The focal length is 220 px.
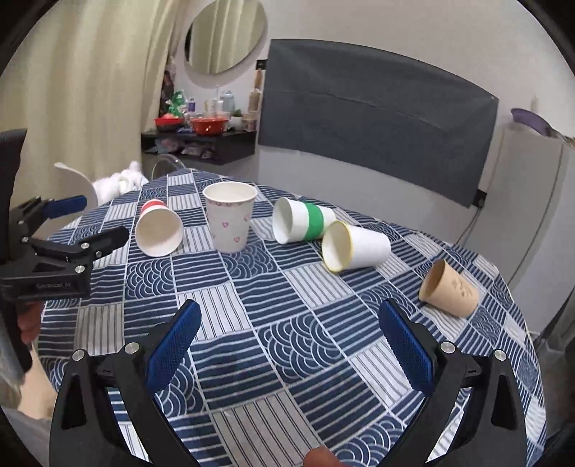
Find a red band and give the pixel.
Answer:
(154, 203)

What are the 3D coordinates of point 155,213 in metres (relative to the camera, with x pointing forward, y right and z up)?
(0.263, -0.178, 0.035)

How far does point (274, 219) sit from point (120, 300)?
10.75 inches

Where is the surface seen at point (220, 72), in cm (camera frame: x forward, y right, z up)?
(93.4, -36.5, 92.8)

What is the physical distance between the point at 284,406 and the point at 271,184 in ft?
3.712

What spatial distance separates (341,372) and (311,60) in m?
1.137

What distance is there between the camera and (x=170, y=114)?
1.005 m

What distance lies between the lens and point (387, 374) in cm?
18.5

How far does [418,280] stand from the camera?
324 mm

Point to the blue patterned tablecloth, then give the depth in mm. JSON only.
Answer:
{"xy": [288, 323], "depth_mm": 233}

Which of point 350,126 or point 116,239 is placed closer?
point 116,239

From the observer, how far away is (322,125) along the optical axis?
3.026ft

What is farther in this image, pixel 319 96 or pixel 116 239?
pixel 319 96

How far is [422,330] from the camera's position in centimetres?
7.7

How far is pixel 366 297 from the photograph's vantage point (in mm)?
281

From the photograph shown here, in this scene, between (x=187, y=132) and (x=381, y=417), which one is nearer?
(x=381, y=417)

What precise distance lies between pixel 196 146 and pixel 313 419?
3.714 feet

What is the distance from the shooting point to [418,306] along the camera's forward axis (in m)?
0.272

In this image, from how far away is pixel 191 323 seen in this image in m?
0.098
